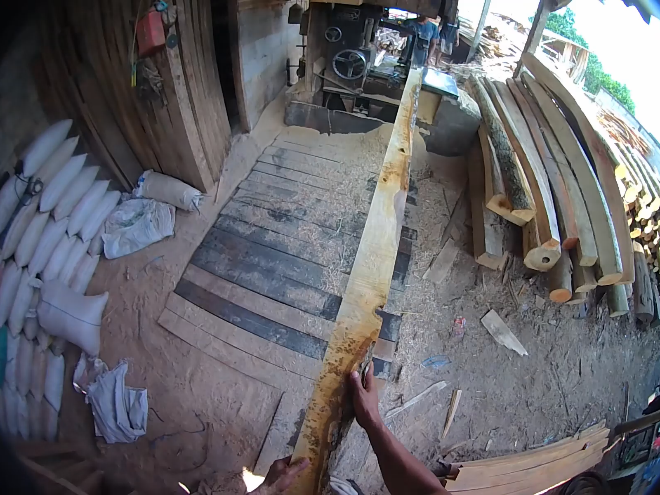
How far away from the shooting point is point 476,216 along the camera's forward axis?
167.8cm

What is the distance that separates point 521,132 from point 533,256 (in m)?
1.458

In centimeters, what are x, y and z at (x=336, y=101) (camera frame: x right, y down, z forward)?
(5.6, -150.6, 231.2)

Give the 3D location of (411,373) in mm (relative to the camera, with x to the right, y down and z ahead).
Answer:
(473, 752, 1317)

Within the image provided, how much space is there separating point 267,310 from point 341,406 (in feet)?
3.377

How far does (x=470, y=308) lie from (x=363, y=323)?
4.110 ft

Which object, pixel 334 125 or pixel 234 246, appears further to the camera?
pixel 334 125

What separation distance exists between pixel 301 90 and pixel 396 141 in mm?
1548

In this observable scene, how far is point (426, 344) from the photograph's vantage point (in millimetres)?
1430

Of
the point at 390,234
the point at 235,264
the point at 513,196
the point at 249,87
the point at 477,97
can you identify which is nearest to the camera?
the point at 390,234

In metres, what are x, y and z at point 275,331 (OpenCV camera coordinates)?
(-0.327, 0.493, 1.419)

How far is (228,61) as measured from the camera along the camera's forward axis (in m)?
1.573

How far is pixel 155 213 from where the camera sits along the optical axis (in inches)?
64.83

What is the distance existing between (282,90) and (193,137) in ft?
5.564

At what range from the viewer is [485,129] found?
170.2 centimetres

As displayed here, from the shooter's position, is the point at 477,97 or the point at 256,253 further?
the point at 477,97

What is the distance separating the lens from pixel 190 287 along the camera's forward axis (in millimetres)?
1501

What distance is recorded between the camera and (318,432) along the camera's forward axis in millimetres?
474

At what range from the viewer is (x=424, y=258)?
1.743 m

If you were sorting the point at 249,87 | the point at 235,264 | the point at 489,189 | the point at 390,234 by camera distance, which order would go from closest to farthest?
the point at 390,234 < the point at 489,189 < the point at 235,264 < the point at 249,87

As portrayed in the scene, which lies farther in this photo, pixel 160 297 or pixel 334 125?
pixel 334 125

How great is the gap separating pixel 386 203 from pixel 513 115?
2.455 metres

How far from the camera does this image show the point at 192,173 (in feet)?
5.508
